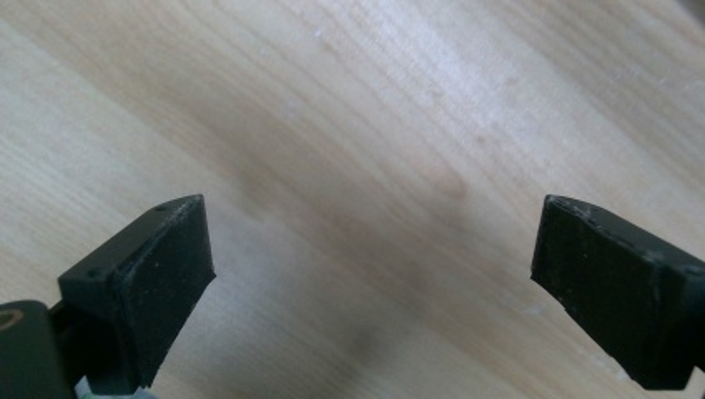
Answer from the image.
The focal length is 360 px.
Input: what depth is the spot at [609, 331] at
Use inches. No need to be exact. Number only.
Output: 3
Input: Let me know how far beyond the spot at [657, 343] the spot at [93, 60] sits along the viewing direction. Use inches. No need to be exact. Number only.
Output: 2
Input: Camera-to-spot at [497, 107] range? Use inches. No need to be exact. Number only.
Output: 4
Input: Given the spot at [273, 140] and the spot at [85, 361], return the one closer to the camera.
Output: spot at [85, 361]
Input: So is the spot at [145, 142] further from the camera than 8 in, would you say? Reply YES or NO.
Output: NO.
